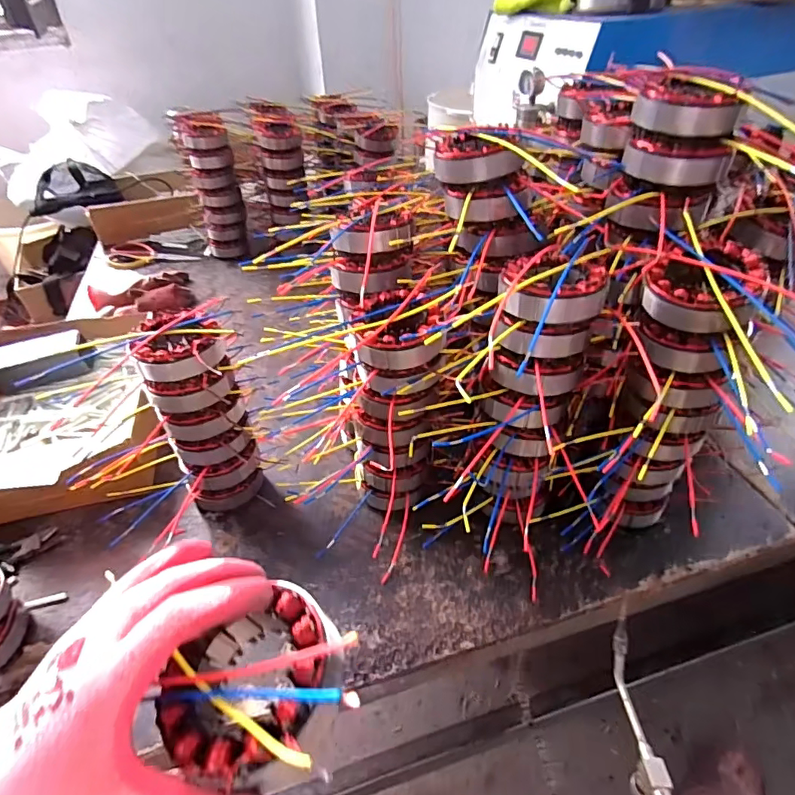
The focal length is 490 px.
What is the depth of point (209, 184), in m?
1.05
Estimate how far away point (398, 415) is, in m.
0.48
